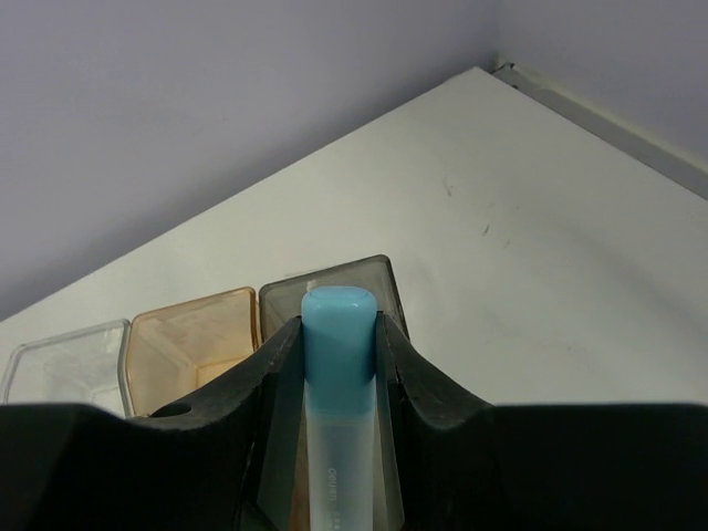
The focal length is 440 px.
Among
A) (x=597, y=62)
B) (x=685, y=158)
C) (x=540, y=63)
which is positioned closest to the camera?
(x=685, y=158)

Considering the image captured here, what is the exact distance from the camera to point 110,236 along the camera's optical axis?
0.408 m

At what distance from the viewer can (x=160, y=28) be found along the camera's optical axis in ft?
1.045

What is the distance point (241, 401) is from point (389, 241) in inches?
10.81

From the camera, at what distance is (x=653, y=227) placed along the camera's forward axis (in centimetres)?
30.3

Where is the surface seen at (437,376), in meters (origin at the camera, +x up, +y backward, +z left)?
(-0.023, -0.092, -0.017)

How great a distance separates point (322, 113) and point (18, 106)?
0.243 meters

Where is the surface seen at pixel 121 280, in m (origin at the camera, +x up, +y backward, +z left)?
(-0.010, -0.382, 0.207)

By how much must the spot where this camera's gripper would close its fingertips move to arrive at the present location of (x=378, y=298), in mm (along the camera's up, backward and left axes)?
(1, -123, -19)

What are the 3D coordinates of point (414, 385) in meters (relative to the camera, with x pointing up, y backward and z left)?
(-0.023, -0.086, -0.011)

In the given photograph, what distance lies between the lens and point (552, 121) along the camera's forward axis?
38.6 centimetres

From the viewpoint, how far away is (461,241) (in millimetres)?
330

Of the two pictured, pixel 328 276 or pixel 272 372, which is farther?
pixel 328 276

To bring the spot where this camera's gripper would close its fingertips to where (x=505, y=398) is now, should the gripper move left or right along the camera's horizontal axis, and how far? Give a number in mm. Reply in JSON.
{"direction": "right", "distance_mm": 93}

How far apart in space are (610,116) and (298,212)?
11.53 inches

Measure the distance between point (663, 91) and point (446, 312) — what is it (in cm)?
24.9

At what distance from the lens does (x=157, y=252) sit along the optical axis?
392mm

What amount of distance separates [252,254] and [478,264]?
182mm

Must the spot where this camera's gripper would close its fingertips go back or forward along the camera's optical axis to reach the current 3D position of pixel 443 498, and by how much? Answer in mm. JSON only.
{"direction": "back", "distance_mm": 102}

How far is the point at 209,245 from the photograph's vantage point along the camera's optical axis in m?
0.384

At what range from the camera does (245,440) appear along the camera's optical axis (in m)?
0.065

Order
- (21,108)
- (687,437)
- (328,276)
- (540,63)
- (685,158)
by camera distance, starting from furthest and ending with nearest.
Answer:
(540,63) → (685,158) → (21,108) → (328,276) → (687,437)

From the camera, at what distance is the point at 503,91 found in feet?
1.391

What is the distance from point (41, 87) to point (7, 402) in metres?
0.215

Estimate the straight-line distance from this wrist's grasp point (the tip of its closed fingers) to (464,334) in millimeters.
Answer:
158

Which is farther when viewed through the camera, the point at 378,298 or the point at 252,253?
the point at 252,253

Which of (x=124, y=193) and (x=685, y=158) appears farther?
(x=124, y=193)
